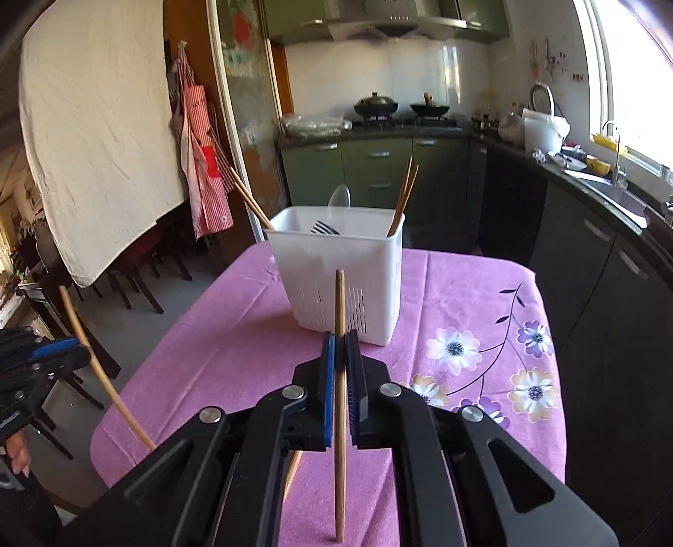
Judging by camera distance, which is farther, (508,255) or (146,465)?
(508,255)

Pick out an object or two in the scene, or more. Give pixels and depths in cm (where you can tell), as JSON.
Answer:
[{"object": "red checked apron", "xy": [205, 166], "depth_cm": 106.6}, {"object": "white cloth", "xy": [98, 123]}]

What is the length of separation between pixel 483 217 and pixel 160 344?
167.2cm

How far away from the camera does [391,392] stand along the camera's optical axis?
76 millimetres

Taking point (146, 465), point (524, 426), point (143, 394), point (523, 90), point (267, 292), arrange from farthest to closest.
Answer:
point (523, 90), point (267, 292), point (143, 394), point (524, 426), point (146, 465)

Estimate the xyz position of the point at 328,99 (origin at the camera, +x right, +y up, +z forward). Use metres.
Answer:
(-0.063, 1.405, 1.798)

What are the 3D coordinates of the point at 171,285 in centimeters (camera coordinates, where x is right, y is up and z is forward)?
(-132.2, -9.5, 181.1)

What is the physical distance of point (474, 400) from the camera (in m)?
0.237

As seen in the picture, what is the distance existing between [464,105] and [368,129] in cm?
97.1

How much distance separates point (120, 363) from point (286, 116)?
204.0 centimetres

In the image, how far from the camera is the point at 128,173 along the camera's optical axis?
0.759m

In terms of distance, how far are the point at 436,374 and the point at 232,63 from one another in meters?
1.530

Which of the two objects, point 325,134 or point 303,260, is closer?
point 303,260

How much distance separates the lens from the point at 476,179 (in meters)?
1.443

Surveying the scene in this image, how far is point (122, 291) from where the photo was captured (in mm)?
1649

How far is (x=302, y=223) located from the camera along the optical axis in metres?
0.309

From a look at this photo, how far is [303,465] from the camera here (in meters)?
0.209

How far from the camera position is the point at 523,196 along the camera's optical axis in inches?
36.39
